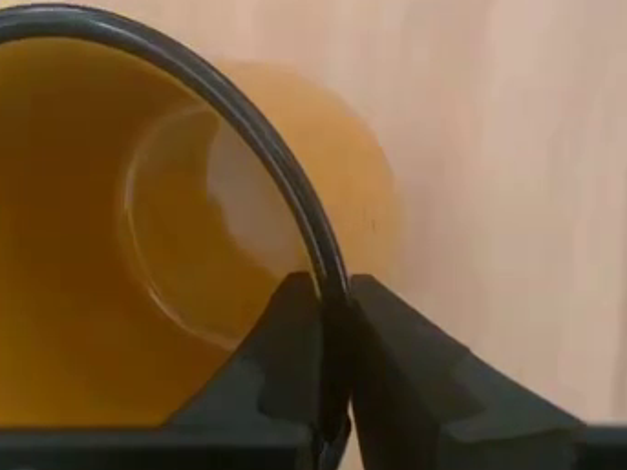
Does the camera see the point at <127, 169> from a shorter distance than the point at <478, 97>? Write 1 for yes and 0 for no. Answer: 1
Does the camera see the point at <174, 328> from a shorter distance than the point at <452, 410>? Write 1 for yes and 0 for no. Answer: 0
Does the camera see the point at <185, 154> from a shorter distance than the point at <452, 77>? Write 1 for yes and 0 for no. Answer: 1
Estimate, in the real 3D scene, the distance from the point at <478, 97> to the point at <452, 77>. No need to be exact. Reply in plain English. Answer: Around 2cm.
please estimate depth for the point at <275, 364>
No need to be exact. Reply in plain English. Answer: The depth is 7cm.
If I drew a straight line from the point at <174, 328> to the point at <127, 169>, how long would it be? No need to be exact. Reply in plain English. Answer: ~5cm
The point at <275, 364> to the point at <452, 410>, how far? No need to be exact. Reply in plain English. Answer: Approximately 2cm.
